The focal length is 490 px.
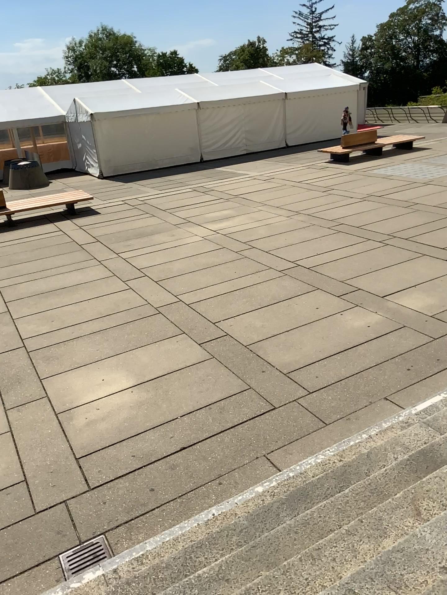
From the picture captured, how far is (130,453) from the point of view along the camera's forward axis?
13.2 feet

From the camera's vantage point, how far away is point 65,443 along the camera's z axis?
165 inches

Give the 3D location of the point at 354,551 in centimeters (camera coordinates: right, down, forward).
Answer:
(63, 125, 238)

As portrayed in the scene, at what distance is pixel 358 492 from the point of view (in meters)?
2.93

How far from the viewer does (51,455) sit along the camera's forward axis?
4.06 metres

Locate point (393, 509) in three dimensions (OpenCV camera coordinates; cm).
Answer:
(91, 116, 262)

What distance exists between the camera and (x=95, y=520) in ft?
11.2

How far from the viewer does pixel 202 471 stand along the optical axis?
3.80 meters

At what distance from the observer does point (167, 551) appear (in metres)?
2.90

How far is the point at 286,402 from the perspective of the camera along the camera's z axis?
4.57 metres

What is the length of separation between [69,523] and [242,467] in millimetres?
1297

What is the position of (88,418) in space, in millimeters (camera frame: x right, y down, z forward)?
(-1221, 1162, 4496)

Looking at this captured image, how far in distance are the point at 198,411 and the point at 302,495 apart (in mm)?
1540

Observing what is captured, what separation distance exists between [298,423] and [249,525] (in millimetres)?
1427

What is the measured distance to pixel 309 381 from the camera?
4.84 m
